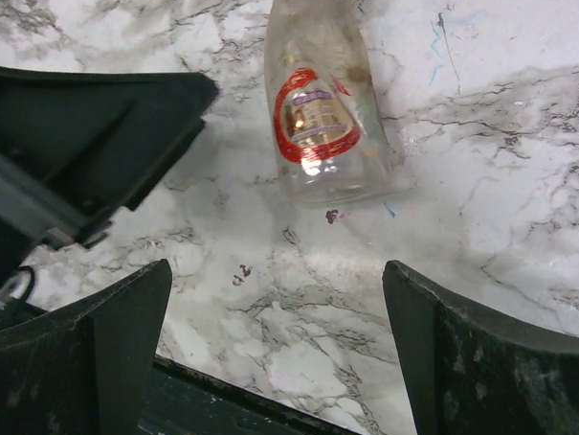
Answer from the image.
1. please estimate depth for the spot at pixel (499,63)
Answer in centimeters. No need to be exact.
It's about 18 cm away.
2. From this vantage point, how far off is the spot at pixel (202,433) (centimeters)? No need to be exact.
It's roughly 31 cm from the lens.
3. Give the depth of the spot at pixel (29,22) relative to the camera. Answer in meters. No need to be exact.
It's about 0.37 m away.
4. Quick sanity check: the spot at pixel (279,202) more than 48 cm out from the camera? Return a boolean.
False
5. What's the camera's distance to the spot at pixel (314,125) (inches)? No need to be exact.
About 7 in from the camera.
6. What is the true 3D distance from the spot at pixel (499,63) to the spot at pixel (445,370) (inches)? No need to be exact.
I'd say 6 in.
